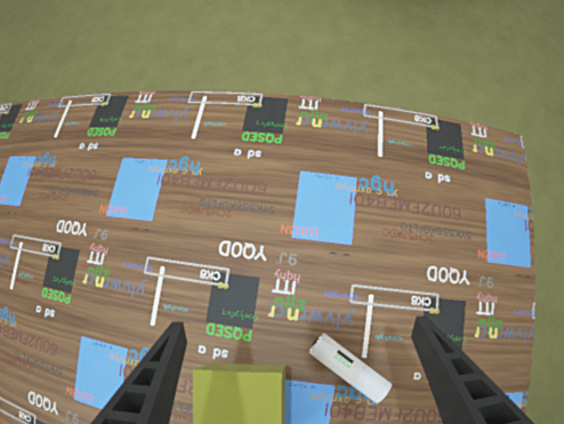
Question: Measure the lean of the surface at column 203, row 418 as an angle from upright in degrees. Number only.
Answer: 90

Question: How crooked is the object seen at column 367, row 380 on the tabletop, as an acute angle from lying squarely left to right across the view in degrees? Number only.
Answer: 39

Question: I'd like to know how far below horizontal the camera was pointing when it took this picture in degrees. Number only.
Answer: 70

